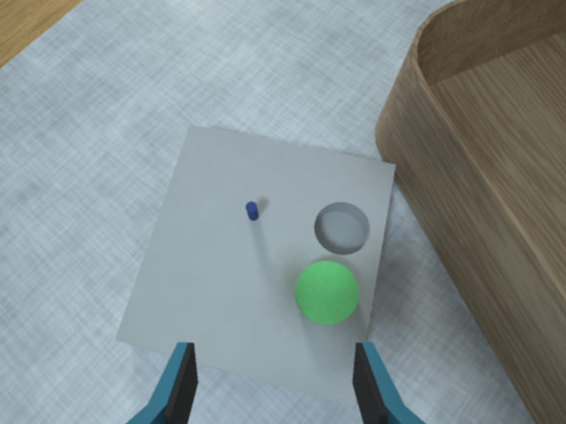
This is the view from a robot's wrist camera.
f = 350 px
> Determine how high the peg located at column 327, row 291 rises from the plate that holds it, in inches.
0.6 inches
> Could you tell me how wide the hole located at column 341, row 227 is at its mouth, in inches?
1.6 inches
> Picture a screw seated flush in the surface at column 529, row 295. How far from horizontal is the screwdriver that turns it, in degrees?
0 deg
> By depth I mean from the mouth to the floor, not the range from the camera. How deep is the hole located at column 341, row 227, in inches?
0.9 inches
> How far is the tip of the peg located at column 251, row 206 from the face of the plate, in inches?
0.8 inches
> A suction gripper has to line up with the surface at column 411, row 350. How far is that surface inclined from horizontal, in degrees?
0 deg
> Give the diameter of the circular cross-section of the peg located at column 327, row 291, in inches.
1.6 inches
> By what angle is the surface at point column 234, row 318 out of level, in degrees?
0 deg
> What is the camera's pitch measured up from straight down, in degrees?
19 deg
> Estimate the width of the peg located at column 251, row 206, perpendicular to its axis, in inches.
0.3 inches
